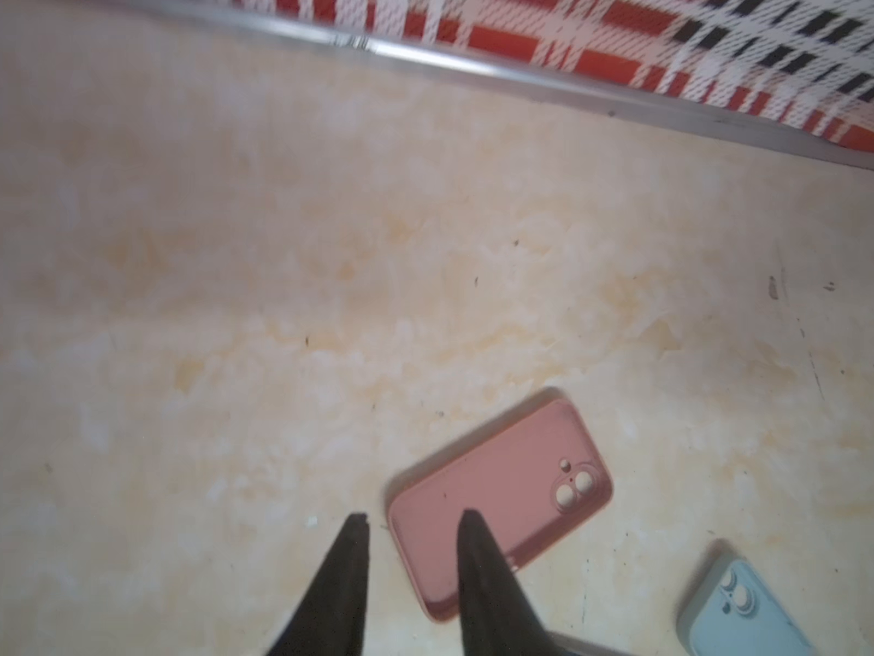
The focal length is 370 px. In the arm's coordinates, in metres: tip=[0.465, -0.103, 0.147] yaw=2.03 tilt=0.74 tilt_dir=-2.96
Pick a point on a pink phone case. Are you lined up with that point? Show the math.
Pink phone case: pixel (516, 476)
Going straight down, the gripper lands at: (354, 471)
Error right in the picture ≈ 0.108 m
Error up in the picture ≈ -0.007 m
Picture right, in the arm's axes = (cos(yaw), sin(yaw)) = (cos(2.03), sin(2.03)) = (-0.443, 0.896)
Picture up, in the arm's axes = (-sin(yaw), cos(yaw)) = (-0.896, -0.443)
Move = error right * picture right + error up * picture up = 0.108 * (-0.443, 0.896) + (-0.007) * (-0.896, -0.443) = (-0.042, 0.100) m
New position = tip + move = (0.465, -0.103) + (-0.042, 0.100) = (0.423, -0.003) m
Length of the move = sqrt((-0.042)^2 + 0.100^2) = 0.108 m
Lined up (within 0.02 m)? 0.108 >= 0.02, so no
